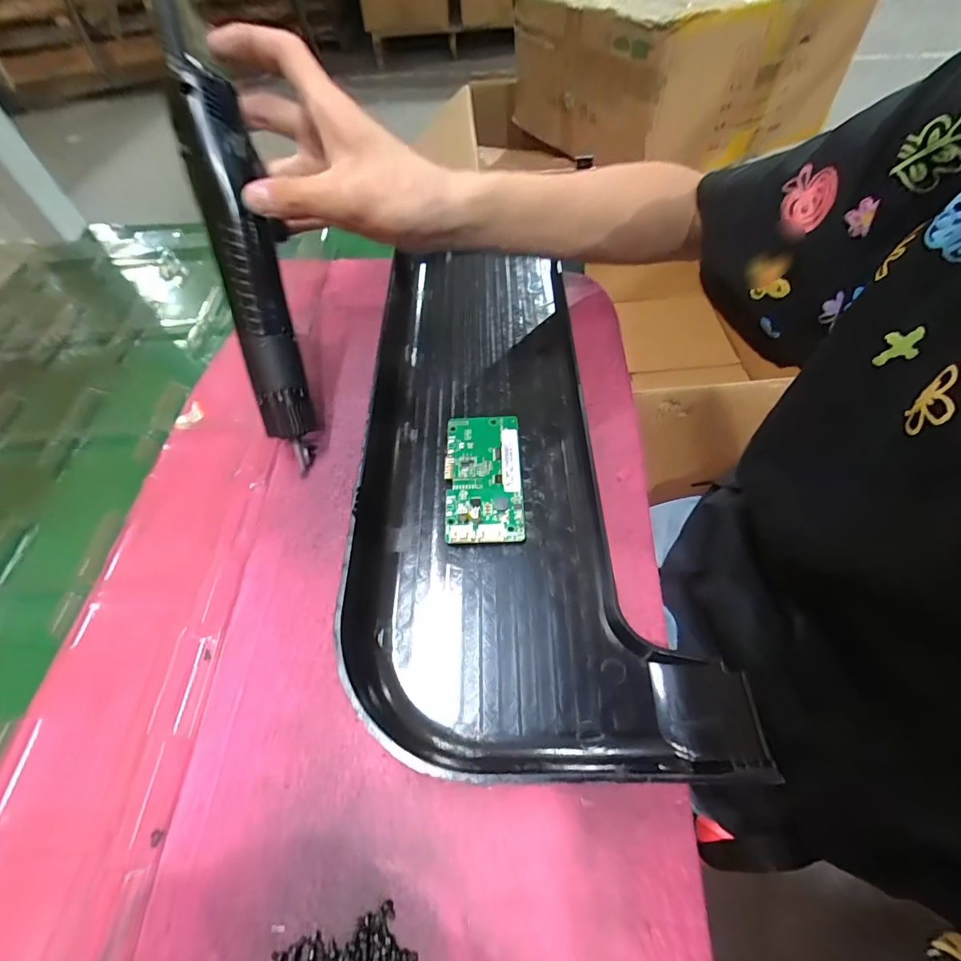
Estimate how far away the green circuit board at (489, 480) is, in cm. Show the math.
Opposite edges: (482, 416), (487, 544)
Real span across the line of sight ≈ 8.3 cm
Apparent span = √((487 − 482)² + (544 − 416)²) = 128 px
Focal length ≈ 470 px
Depth = focal length × real span / apparent span = 470 × 8.3 / 128 = 30.5 cm
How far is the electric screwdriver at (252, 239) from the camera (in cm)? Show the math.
Opposite edges: (185, 54), (309, 468)
Real span across the line of sight ≈ 26.4 cm
Apparent span = √((309 − 185)² + (468 − 54)²) = 432 px
Depth = focal length × real span / apparent span = 470 × 26.4 / 432 = 28.7 cm
